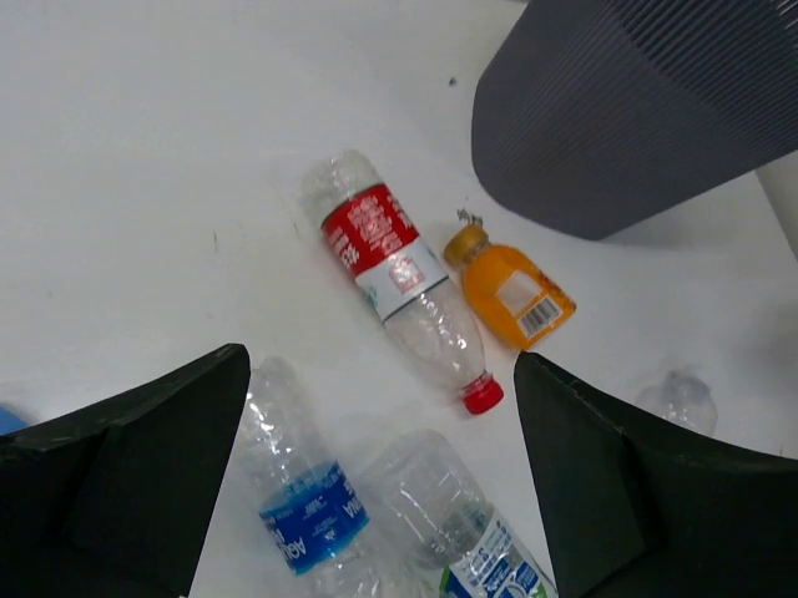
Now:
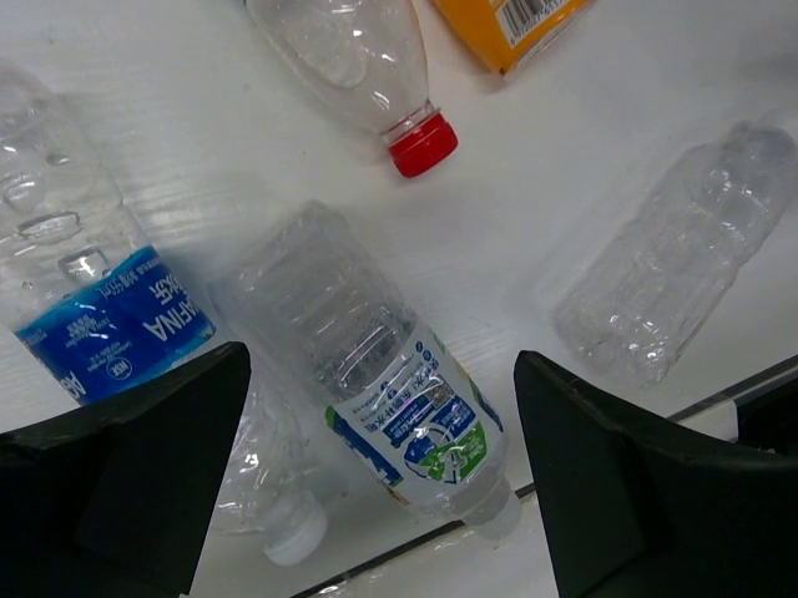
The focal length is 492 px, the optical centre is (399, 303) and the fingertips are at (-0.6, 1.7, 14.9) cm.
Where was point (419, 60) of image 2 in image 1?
[478, 347]
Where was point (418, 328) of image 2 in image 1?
[496, 511]
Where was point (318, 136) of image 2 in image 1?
[412, 387]
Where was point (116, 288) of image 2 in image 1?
[328, 483]
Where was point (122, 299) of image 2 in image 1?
[330, 490]
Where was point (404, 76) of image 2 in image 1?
[469, 354]
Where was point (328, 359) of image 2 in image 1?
[441, 532]
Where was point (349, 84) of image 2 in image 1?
[438, 359]
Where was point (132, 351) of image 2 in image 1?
[337, 523]
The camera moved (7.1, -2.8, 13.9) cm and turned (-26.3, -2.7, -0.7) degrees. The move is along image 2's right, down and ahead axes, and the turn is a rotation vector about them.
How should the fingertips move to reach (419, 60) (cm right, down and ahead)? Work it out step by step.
Same point in image 1: (478, 347)
Lens distortion: small
With the camera's turn undone = (478, 347) rotated by (26.3, 2.7, 0.7) degrees = (510, 113)
Parallax in x = 510 - 419 = 91 px
Pixels from centre = 510 - 399 = 111 px
Depth = (focal length · move right - pixels from centre · move ahead) / parallax = (492 · 7.1 - 111 · 13.9) / 91 = (3493.2 - 1542.9) / 91 = 1950.3 / 91 = 21.4 cm
Right of the camera = (x - centre x) · depth / focal length = (419 - 399) · 21.4 / 492 = 0.9 cm
Down from the camera = (y - centre y) · depth / focal length = (60 - 303) · 21.4 / 492 = -10.6 cm
From the fingertips = (right, down, depth) - fingertips = (0.9, -10.6, 21.4) - (-0.6, 1.7, 14.9) = (1.5, -12.3, 6.5) cm
Between the fingers? no
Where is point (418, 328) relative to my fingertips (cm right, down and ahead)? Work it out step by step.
Same point in image 1: (496, 511)
Lens distortion: small
With the camera's turn undone = (496, 511) rotated by (26.3, 2.7, 0.7) degrees = (511, 276)
Parallax in x = 511 - 418 = 93 px
Pixels from centre = 511 - 399 = 112 px
Depth = (focal length · move right - pixels from centre · move ahead) / parallax = (492 · 7.1 - 112 · 13.9) / 93 = (3493.2 - 1556.8) / 93 = 1936.4 / 93 = 20.8 cm
Right of the camera = (x - centre x) · depth / focal length = (418 - 399) · 20.8 / 492 = 0.8 cm
Down from the camera = (y - centre y) · depth / focal length = (328 - 303) · 20.8 / 492 = 1.1 cm
From the fingertips = (right, down, depth) - fingertips = (0.8, 1.1, 20.8) - (-0.6, 1.7, 14.9) = (1.4, -0.6, 5.9) cm
Between the fingers? no
